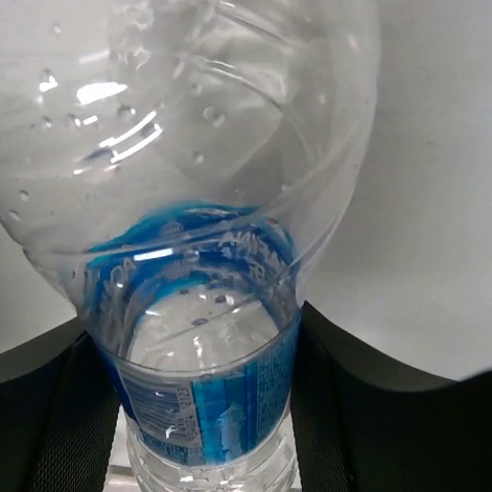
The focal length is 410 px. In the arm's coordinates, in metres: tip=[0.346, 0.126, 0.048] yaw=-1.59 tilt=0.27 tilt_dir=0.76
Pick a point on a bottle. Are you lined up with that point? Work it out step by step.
Bottle: pixel (164, 142)
Where the gripper would land: (208, 293)
Gap right in the image ≈ -0.020 m
Gap up in the image ≈ 0.048 m
Image right, in the arm's axes = (cos(yaw), sin(yaw)) = (cos(-1.59), sin(-1.59)) = (-0.019, -1.000)
Image up, in the arm's axes = (-sin(yaw), cos(yaw)) = (1.000, -0.019)
Move = gap right · image right + gap up · image up = -0.020 · (-0.019, -1.000) + 0.048 · (1.000, -0.019) = (0.048, 0.019) m
New position = tip + move = (0.346, 0.126) + (0.048, 0.019) = (0.394, 0.145) m
Length of the move = √(0.048² + 0.019²) = 0.052 m
Lined up (within 0.02 m)? 0.052 ≥ 0.02, so no
